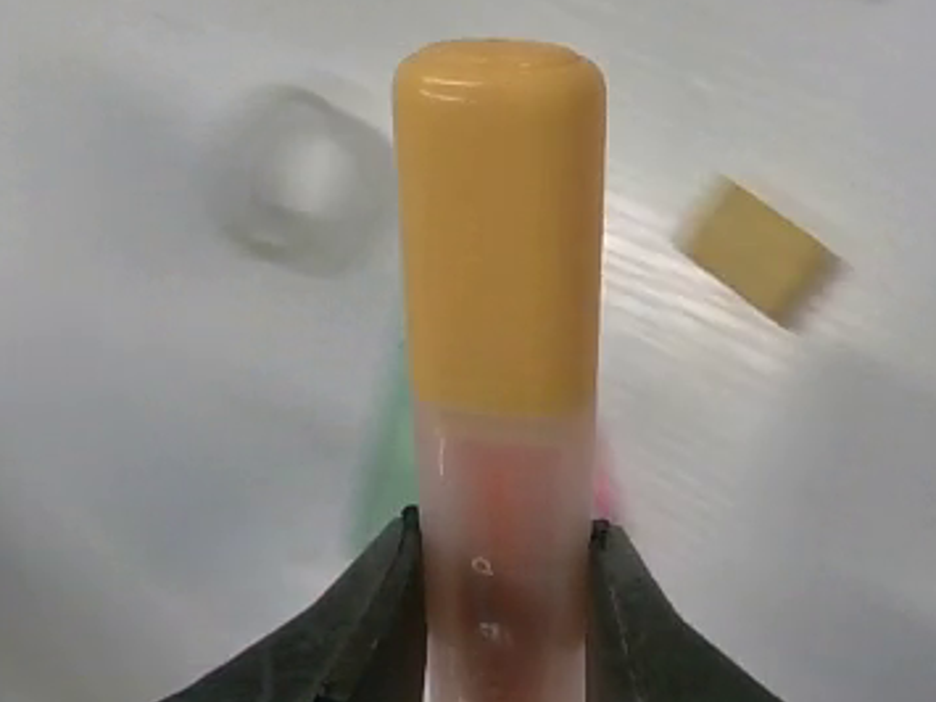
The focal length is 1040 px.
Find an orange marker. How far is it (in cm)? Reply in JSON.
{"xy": [499, 117], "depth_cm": 10.4}
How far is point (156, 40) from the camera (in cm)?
33.2
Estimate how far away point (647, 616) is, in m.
0.102
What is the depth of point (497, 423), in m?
0.120
